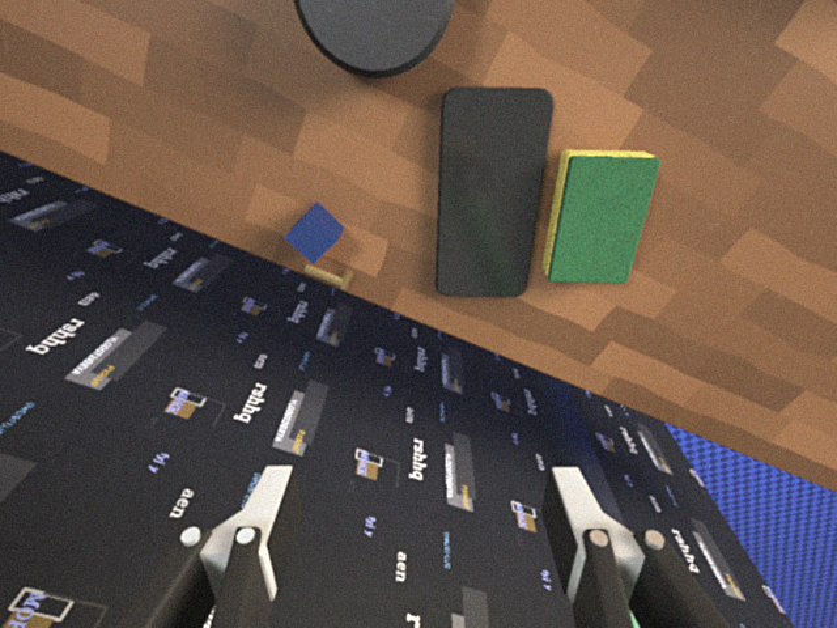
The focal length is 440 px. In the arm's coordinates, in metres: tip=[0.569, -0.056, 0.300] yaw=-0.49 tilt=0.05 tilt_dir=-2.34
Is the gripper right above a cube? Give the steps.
Cube: pixel (314, 233)
Where the gripper would land: (426, 253)
Offset right in the image ≈ -0.075 m
Offset up in the image ≈ 0.024 m
Image right, in the arm's axes = (cos(yaw), sin(yaw)) = (cos(-0.49), sin(-0.49)) = (0.882, -0.471)
Image up, in the arm's axes = (-sin(yaw), cos(yaw)) = (0.471, 0.882)
Move = offset right × image right + offset up × image up = -0.075 × (0.882, -0.471) + 0.024 × (0.471, 0.882) = (-0.055, 0.056) m
New position = tip + move = (0.569, -0.056) + (-0.055, 0.056) = (0.514, 0.000) m
Length of the move = √((-0.055)² + 0.056²) = 0.078 m
Lined up (within 0.02 m)? 0.078 ≥ 0.02, so no
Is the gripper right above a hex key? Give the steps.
Hex key: pixel (331, 276)
Where the gripper would land: (426, 253)
Offset right in the image ≈ -0.072 m
Offset up in the image ≈ -0.017 m
Image right, in the arm's axes = (cos(yaw), sin(yaw)) = (cos(-0.49), sin(-0.49)) = (0.882, -0.471)
Image up, in the arm's axes = (-sin(yaw), cos(yaw)) = (0.471, 0.882)
Move = offset right × image right + offset up × image up = -0.072 × (0.882, -0.471) + (-0.017) × (0.471, 0.882) = (-0.072, 0.019) m
New position = tip + move = (0.569, -0.056) + (-0.072, 0.019) = (0.497, -0.037) m
Length of the move = √((-0.072)² + 0.019²) = 0.074 m
Lined up (within 0.02 m)? 0.074 ≥ 0.02, so no
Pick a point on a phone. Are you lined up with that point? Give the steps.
Phone: pixel (489, 187)
Where the gripper would land: (426, 253)
Offset right in the image ≈ 0.042 m
Offset up in the image ≈ 0.051 m
Image right, in the arm's axes = (cos(yaw), sin(yaw)) = (cos(-0.49), sin(-0.49)) = (0.882, -0.471)
Image up, in the arm's axes = (-sin(yaw), cos(yaw)) = (0.471, 0.882)
Move = offset right × image right + offset up × image up = 0.042 × (0.882, -0.471) + 0.051 × (0.471, 0.882) = (0.061, 0.025) m
New position = tip + move = (0.569, -0.056) + (0.061, 0.025) = (0.630, -0.031) m
Length of the move = √(0.061² + 0.025²) = 0.066 m
Lined up (within 0.02 m)? 0.066 ≥ 0.02, so no
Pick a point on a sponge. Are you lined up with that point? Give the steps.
Sponge: pixel (598, 215)
Where the gripper would land: (426, 253)
Offset right in the image ≈ 0.112 m
Offset up in the image ≈ 0.037 m
Image right, in the arm's axes = (cos(yaw), sin(yaw)) = (cos(-0.49), sin(-0.49)) = (0.882, -0.471)
Image up, in the arm's axes = (-sin(yaw), cos(yaw)) = (0.471, 0.882)
Move = offset right × image right + offset up × image up = 0.112 × (0.882, -0.471) + 0.037 × (0.471, 0.882) = (0.116, -0.020) m
New position = tip + move = (0.569, -0.056) + (0.116, -0.020) = (0.685, -0.076) m
Length of the move = √(0.116² + (-0.020)²) = 0.118 m
Lined up (within 0.02 m)? 0.118 ≥ 0.02, so no
